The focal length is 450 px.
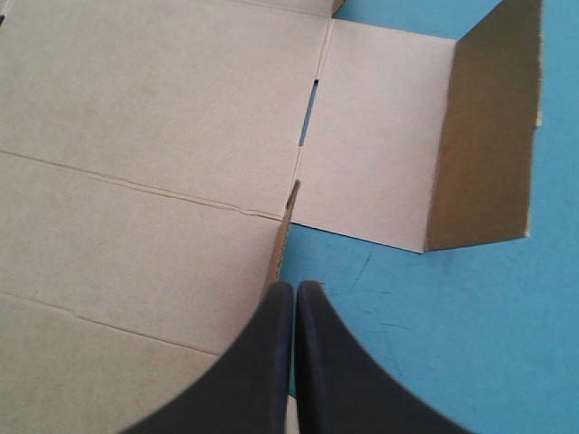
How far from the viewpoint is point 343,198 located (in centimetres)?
33.5

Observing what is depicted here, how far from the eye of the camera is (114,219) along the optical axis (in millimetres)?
334

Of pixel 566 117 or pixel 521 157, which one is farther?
pixel 566 117

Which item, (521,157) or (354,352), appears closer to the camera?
(354,352)

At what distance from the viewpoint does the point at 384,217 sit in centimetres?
33.0

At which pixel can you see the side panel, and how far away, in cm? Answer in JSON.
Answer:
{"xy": [376, 136], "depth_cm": 35.0}

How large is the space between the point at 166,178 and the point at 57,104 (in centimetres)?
11.4

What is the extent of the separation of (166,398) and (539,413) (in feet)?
0.793

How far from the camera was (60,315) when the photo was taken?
12.35 inches

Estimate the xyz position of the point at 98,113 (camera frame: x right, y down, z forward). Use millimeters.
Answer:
(-153, -67, 363)

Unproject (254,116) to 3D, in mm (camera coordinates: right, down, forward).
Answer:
(-27, -64, 359)

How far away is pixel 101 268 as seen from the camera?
32.3cm

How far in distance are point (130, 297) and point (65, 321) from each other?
1.82 inches

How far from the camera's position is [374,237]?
1.066 feet

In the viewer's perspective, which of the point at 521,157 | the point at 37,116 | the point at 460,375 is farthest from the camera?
the point at 37,116

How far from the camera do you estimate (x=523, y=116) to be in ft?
0.830

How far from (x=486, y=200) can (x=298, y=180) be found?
13.2 cm

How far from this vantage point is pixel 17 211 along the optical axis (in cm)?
33.8
